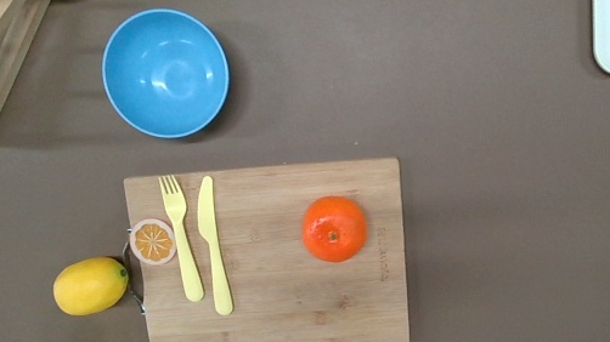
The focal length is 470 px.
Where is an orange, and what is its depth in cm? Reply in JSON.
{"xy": [335, 221], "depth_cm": 51.2}
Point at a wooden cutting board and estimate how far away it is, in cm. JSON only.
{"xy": [298, 302], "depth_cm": 58.7}
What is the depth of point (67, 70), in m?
0.55
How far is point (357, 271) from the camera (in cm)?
58.0
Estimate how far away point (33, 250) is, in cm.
58.6
